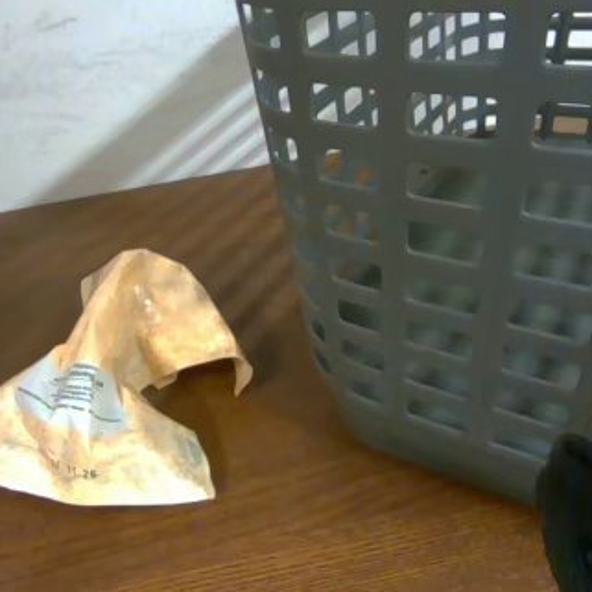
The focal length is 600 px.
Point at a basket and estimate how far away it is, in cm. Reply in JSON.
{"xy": [541, 93], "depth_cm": 15.4}
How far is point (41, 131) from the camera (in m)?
0.577
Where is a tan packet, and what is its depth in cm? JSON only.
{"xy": [61, 438], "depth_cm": 27.8}
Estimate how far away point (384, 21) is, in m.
0.166
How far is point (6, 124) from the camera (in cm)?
56.6
